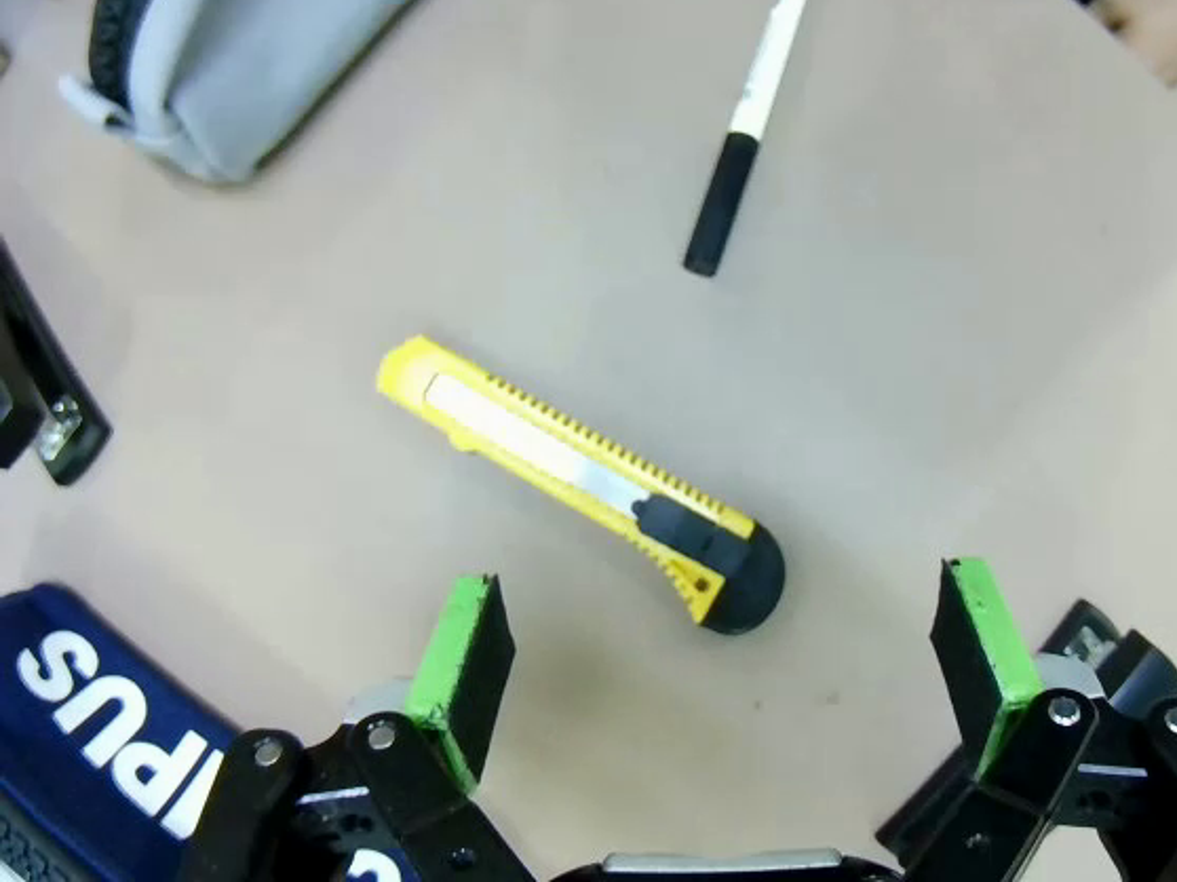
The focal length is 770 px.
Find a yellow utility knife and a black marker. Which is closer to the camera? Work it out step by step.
Yellow utility knife: at (720, 560), depth ≈ 23.5 cm
Black marker: at (775, 47), depth ≈ 26.2 cm
Compare the depths: 23.5 < 26.2
Closer to the camera: yellow utility knife
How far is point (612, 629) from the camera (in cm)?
24.1
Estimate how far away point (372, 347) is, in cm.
24.1
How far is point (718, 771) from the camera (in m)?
0.240
